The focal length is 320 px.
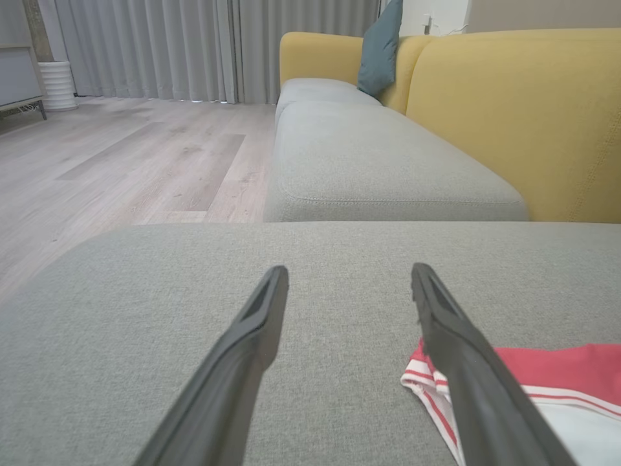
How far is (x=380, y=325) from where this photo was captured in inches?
9.90

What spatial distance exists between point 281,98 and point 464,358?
6.511 feet

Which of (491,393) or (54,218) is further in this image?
(54,218)

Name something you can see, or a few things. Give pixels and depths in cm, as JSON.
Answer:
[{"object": "wood floor", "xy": [96, 149], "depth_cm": 188.4}, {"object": "yellow sofa", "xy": [574, 122], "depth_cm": 56.4}]

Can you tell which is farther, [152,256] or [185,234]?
[185,234]

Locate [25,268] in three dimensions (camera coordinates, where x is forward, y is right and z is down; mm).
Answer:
(938, -791, 101)

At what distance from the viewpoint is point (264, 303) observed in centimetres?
8.6

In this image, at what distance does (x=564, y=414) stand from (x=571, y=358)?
5.8 cm

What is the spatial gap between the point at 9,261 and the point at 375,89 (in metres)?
1.734

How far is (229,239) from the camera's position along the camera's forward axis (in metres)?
0.393

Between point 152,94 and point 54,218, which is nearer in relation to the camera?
point 54,218

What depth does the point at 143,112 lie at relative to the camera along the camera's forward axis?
283.7 cm

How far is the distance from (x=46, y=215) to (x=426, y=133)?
1367mm

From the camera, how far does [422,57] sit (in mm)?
1337

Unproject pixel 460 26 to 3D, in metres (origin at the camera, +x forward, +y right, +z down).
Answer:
(1.593, 0.785, -1.088)

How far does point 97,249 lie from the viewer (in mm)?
383

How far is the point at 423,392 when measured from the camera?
0.197 m

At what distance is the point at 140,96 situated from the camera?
3.431m
